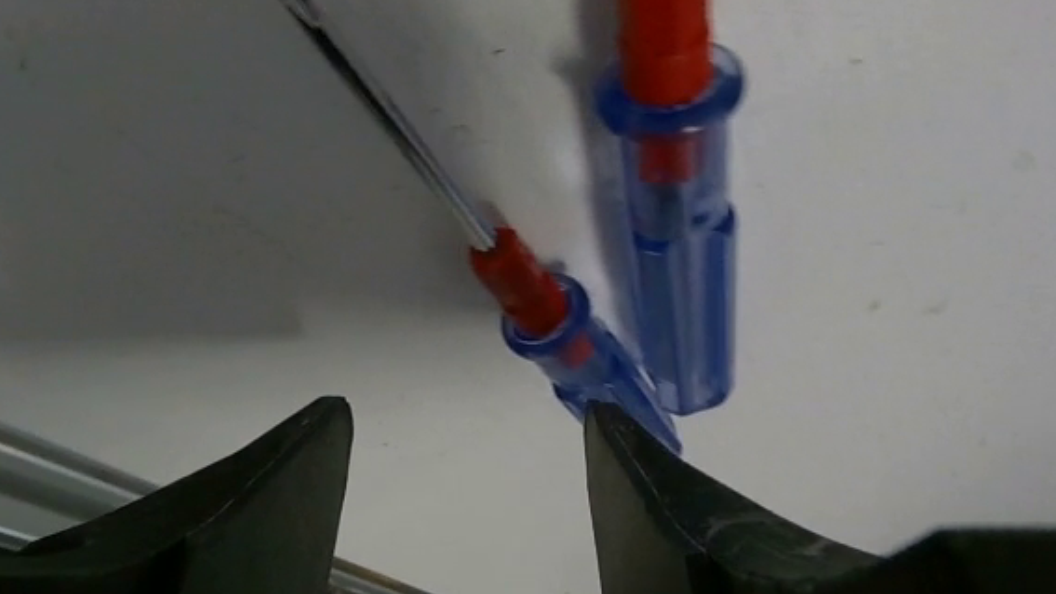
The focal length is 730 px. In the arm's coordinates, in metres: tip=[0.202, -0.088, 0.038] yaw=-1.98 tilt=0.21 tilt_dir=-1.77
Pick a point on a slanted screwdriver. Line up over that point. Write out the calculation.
Slanted screwdriver: at (552, 319)
Spot straight below the gripper: (442, 315)
Gap right in the picture ≈ 0.022 m
Gap up in the picture ≈ 0.010 m
Picture right, in the arm's axes = (cos(yaw), sin(yaw)) = (cos(-1.98), sin(-1.98)) = (-0.398, -0.917)
Picture up, in the arm's axes = (-sin(yaw), cos(yaw)) = (0.917, -0.398)
Move = gap right × picture right + gap up × picture up = 0.022 × (-0.398, -0.917) + 0.010 × (0.917, -0.398) = (0.000, -0.024) m
Goal = tip + move = (0.202, -0.088) + (0.000, -0.024) = (0.202, -0.112) m
Length of the move = √(0.000² + (-0.024)²) = 0.024 m
Lined up already (within 0.02 m)? 0.024 ≥ 0.02, so no
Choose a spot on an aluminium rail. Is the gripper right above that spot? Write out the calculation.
Aluminium rail: at (21, 440)
Spot straight below the gripper: (442, 315)
Gap right in the picture ≈ -0.106 m
Gap up in the picture ≈ -0.030 m
Picture right, in the arm's axes = (cos(yaw), sin(yaw)) = (cos(-1.98), sin(-1.98)) = (-0.398, -0.917)
Picture up, in the arm's axes = (-sin(yaw), cos(yaw)) = (0.917, -0.398)
Move = gap right × picture right + gap up × picture up = -0.106 × (-0.398, -0.917) + (-0.030) × (0.917, -0.398) = (0.015, 0.109) m
Goal = tip + move = (0.202, -0.088) + (0.015, 0.109) = (0.217, 0.021) m
Length of the move = √(0.015² + 0.109²) = 0.110 m
Lined up (within 0.02 m)? 0.110 ≥ 0.02, so no
